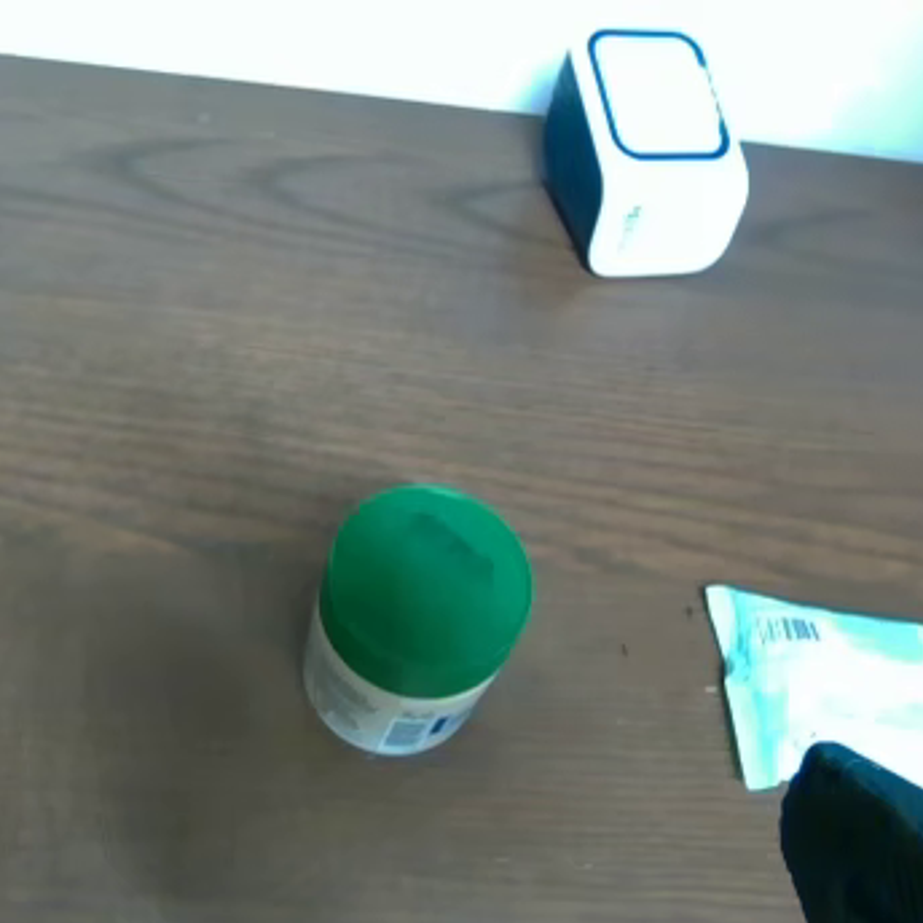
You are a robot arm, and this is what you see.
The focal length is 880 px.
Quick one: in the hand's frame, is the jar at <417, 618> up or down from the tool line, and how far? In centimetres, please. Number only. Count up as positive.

-8.0

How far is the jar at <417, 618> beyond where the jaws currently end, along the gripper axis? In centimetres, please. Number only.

14.8

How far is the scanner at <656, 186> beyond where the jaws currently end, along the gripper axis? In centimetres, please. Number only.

40.8

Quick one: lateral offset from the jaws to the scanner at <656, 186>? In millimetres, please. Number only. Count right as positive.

151

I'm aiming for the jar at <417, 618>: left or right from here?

right

